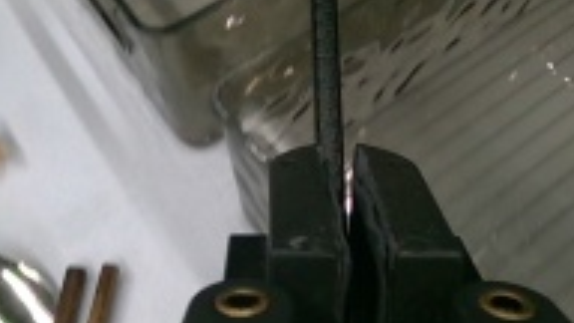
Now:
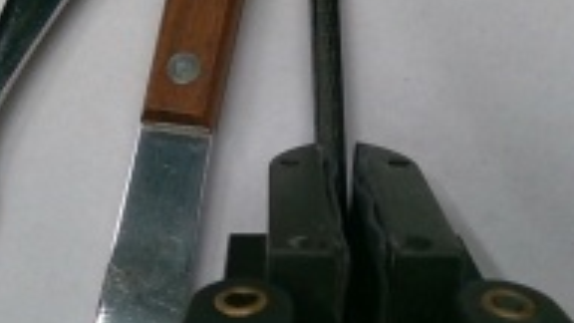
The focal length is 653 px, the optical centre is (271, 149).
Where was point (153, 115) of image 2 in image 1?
out of view
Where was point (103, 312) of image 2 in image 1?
out of view
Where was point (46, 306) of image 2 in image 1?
out of view
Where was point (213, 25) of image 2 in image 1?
out of view
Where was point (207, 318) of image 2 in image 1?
on the gripper
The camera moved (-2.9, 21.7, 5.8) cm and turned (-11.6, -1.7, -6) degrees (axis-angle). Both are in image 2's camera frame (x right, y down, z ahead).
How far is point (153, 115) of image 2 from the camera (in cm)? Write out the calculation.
Match in image 1: out of view, so can't triangulate
Depth by eye ~ 11.1 cm
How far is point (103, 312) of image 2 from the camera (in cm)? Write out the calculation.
Match in image 1: out of view, so can't triangulate
Depth by eye ~ 10.5 cm
